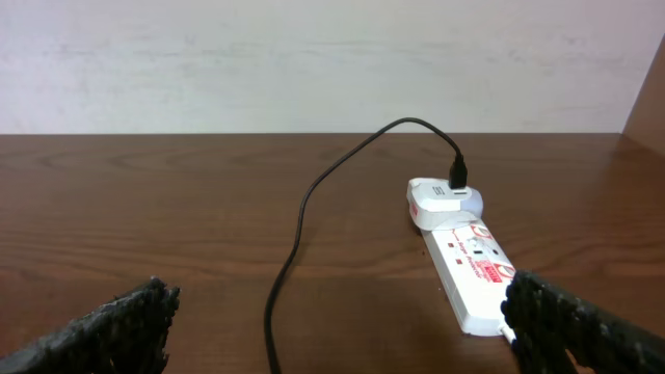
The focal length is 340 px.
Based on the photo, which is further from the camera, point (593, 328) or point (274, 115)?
point (274, 115)

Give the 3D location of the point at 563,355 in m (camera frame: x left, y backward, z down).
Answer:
(-0.057, -0.081, 0.042)

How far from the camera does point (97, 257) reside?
13.48 inches

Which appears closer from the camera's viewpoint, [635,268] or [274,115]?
[635,268]

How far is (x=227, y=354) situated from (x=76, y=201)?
12.60 inches

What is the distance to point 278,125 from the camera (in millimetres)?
610

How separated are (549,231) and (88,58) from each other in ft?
2.335

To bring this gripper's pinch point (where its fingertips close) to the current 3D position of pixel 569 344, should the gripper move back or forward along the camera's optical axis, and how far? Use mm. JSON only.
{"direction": "back", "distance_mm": 22}

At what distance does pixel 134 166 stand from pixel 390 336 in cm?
44.4

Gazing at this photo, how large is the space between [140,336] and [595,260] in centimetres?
41.6

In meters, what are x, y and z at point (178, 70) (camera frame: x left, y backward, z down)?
(0.250, -0.555, -0.191)

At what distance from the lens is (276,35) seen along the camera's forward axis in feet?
1.754

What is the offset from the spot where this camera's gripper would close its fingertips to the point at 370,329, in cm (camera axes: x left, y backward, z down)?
(-3.4, -17.8, 8.3)

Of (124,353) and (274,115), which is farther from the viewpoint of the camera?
(274,115)

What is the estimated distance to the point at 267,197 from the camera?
438mm

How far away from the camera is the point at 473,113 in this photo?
0.610 m

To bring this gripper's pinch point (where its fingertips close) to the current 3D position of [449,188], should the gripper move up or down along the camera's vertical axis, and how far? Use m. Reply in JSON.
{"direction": "up", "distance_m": 0.031}

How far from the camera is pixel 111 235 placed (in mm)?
373

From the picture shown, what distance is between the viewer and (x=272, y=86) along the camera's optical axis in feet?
1.886

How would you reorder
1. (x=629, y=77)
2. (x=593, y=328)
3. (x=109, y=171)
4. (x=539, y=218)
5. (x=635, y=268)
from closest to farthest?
(x=593, y=328) < (x=635, y=268) < (x=539, y=218) < (x=109, y=171) < (x=629, y=77)

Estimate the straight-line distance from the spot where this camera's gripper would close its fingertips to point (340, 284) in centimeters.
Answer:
22.8

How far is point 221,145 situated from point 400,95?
12.60 inches

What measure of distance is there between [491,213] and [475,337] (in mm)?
188

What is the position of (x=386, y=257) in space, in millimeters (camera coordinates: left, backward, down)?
(-58, -345, 73)

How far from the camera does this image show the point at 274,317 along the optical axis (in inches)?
11.18

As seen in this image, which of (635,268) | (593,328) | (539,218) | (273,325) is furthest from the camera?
(539,218)

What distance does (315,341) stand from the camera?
26.5 cm
